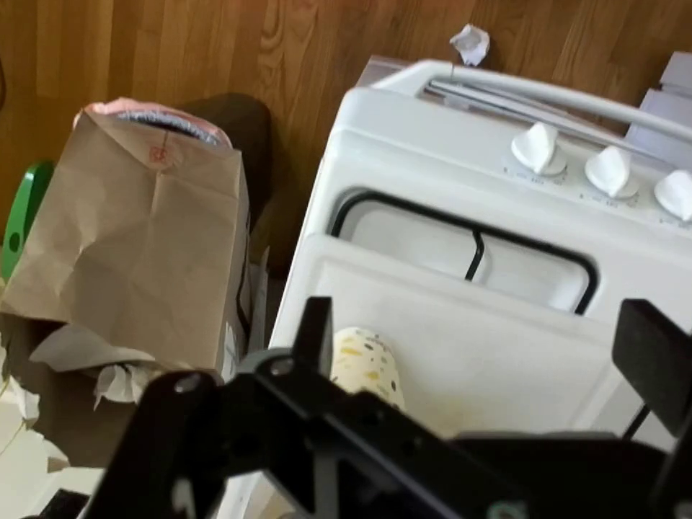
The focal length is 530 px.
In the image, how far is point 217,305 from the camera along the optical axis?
2.074ft

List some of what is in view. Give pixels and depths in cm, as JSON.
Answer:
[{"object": "crumpled white scrap", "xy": [471, 45], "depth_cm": 132.0}, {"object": "black grate", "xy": [476, 230], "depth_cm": 43.4}, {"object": "stove", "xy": [426, 152], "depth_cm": 44.9}]

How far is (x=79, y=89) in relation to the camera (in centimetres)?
139.2

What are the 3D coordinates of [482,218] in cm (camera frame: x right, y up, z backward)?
(11.3, 3.4, -43.3)

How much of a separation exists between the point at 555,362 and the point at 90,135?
64.9cm

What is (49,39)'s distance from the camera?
134.7 centimetres

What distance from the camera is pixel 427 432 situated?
0.287ft

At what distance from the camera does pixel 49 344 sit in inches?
25.61

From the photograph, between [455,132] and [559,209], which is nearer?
[559,209]

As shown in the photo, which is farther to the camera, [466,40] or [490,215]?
[466,40]

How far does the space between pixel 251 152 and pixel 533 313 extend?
0.864 m

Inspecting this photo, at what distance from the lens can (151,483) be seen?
8.4cm

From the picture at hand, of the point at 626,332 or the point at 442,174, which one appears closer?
the point at 626,332

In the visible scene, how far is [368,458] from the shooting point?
0.271 ft

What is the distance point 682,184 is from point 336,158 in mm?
324

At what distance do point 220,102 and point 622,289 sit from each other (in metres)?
1.035

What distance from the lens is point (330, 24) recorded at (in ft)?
4.331

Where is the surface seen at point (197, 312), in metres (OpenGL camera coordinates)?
(-0.169, -0.061, -0.615)
